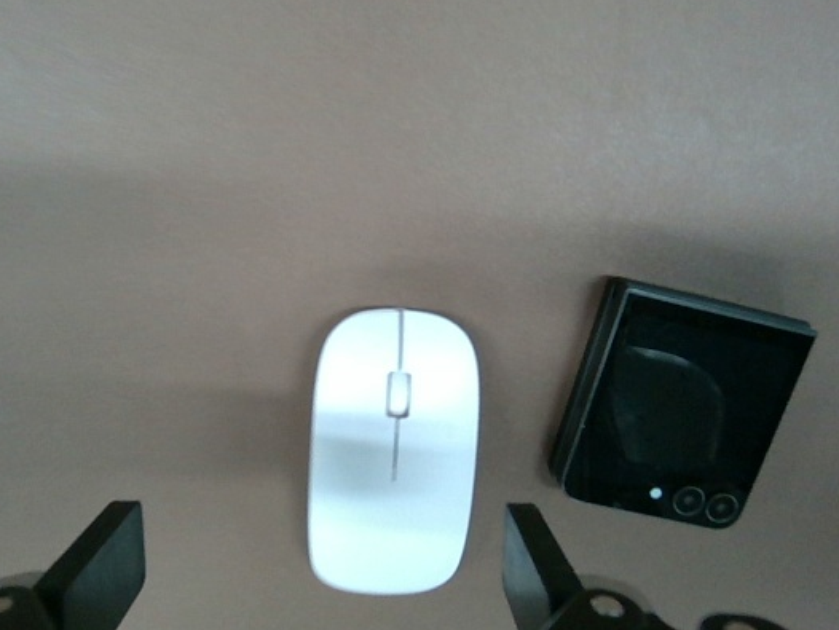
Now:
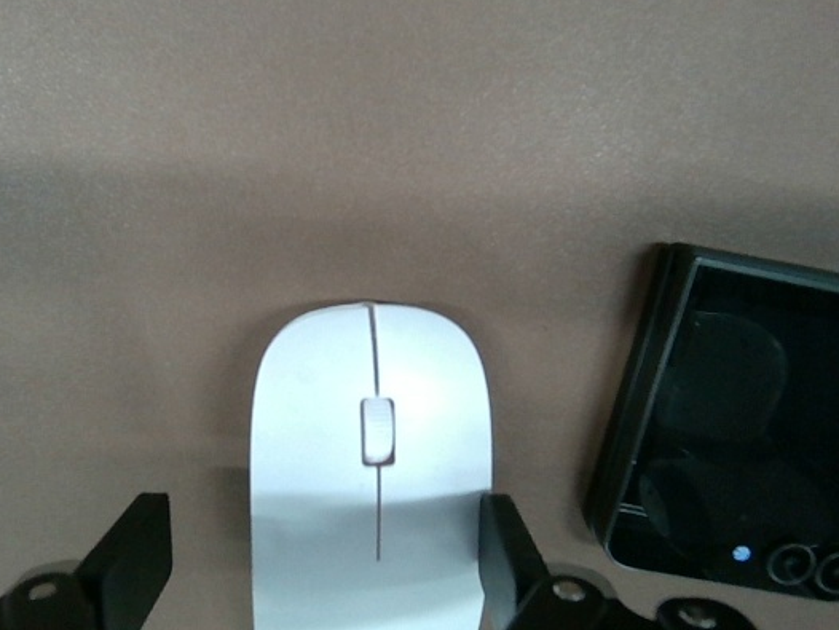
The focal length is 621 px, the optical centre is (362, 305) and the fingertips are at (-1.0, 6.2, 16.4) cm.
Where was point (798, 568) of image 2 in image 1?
[693, 504]
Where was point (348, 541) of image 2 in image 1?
[373, 464]
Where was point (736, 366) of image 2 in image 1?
[654, 363]
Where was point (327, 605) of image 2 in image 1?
[362, 509]
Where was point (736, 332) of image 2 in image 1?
[654, 342]
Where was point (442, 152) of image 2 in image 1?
[446, 184]
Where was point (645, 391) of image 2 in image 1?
[592, 378]
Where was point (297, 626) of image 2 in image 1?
[336, 517]
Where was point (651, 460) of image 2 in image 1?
[594, 425]
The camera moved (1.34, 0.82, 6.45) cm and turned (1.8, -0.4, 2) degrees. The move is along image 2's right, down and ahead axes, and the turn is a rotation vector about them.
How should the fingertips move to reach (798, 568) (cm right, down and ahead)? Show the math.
Match in image 1: (693, 504)
Lens distortion: small
With the camera's turn undone = (693, 504) rotated by (-1.8, 0.4, -2) degrees = (709, 515)
Disparity in x = 709 - 798 = -89 px
Pixels from centre = 709 - 362 = 347 px
Depth = (focal length * move right - pixels from centre * move ahead) / disparity = (621 * 1.34 - 347 * 6.45) / (-89) = (832.14 - 2238.15) / (-89) = -1406.01 / (-89) = 15.8 cm
Right of the camera ≈ 11.2 cm
Down from the camera ≈ 6.8 cm
Offset = (right, down, depth) - fingertips = (11.2, 6.8, 15.8) - (-1.0, 6.2, 16.4) = (12.2, 0.6, -0.6) cm
Between the fingers? no
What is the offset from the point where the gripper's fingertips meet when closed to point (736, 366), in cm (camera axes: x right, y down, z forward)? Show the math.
Match in image 1: (654, 363)
Lens distortion: small
With the camera's turn undone = (654, 363) rotated by (-1.8, 0.4, -2) degrees = (662, 373)
Disparity in x = 662 - 736 = -74 px
Pixels from centre = 662 - 362 = 300 px
Depth = (focal length * move right - pixels from centre * move ahead) / disparity = (621 * 1.34 - 300 * 6.45) / (-74) = (832.14 - 1935) / (-74) = -1102.86 / (-74) = 14.9 cm
Right of the camera = (x - centre x) * depth / focal length = (736 - 362) * 14.9 / 621 = 9.0 cm
Down from the camera = (y - centre y) * depth / focal length = (366 - 305) * 14.9 / 621 = 1.5 cm
Offset = (right, down, depth) - fingertips = (9.0, 1.5, 14.9) - (-1.0, 6.2, 16.4) = (10.0, -4.7, -1.5) cm
Between the fingers? no
